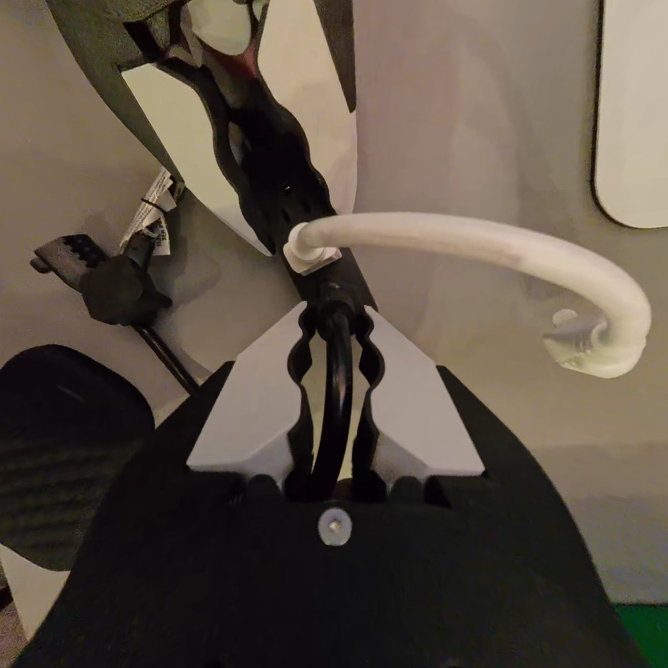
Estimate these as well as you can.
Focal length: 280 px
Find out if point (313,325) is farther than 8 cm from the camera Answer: Yes.
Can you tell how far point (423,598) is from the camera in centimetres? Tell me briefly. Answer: 4.2 cm from the camera.
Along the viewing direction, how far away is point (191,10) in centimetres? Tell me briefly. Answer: The depth is 10.6 cm.
